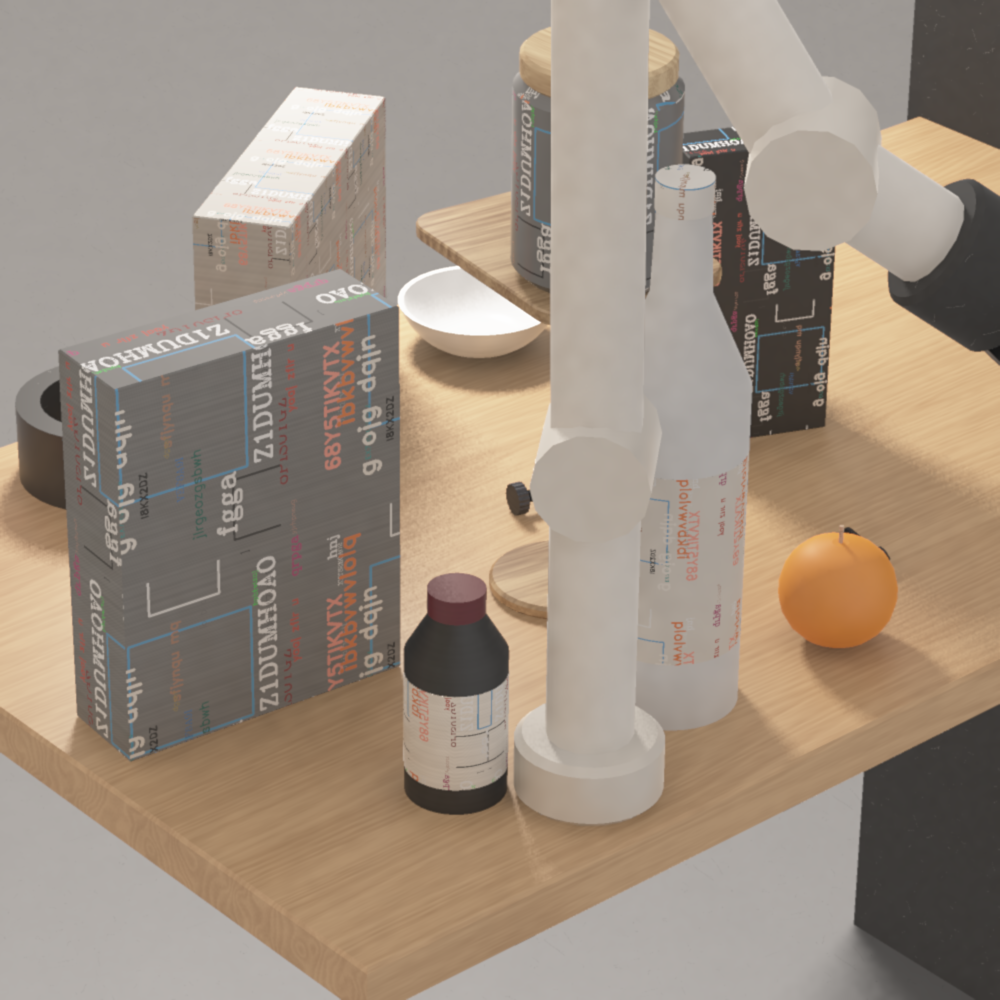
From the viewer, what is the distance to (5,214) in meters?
4.279

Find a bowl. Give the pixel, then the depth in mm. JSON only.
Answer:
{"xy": [465, 315], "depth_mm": 2418}

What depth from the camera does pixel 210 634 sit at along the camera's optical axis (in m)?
1.957

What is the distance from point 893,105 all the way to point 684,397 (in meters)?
2.742

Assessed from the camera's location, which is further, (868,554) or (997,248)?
(868,554)

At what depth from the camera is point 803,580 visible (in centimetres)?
204.1

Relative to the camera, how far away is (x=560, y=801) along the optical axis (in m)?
1.905

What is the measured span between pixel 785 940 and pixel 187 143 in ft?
5.626

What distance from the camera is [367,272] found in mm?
2314

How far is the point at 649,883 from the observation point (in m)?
3.123

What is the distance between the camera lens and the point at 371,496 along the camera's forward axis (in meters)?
1.985

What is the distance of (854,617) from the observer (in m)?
2.036

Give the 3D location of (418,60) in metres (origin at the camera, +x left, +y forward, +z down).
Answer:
(0.101, 4.695, -0.545)

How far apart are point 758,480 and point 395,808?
0.411 meters

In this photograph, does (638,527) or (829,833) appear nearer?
(638,527)

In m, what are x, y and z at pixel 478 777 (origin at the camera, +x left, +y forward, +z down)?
(0.011, 1.913, 0.140)

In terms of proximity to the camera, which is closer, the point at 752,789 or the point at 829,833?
the point at 752,789

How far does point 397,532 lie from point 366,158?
0.352 meters
